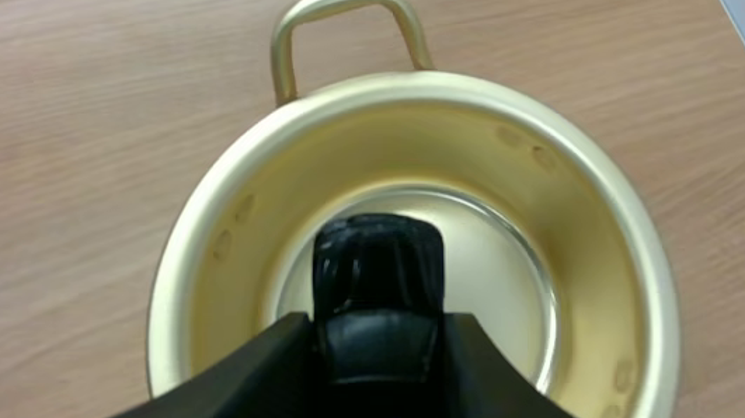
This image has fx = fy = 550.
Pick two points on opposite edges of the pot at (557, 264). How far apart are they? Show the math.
Actual size ≈ 15.5 cm
Opposite edges: (200, 182), (657, 236)
Size in the image = √((657 - 200)² + (236 - 182)²) = 460 px
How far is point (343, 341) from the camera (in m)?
0.11
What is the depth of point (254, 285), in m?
0.22
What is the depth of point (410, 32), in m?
0.28
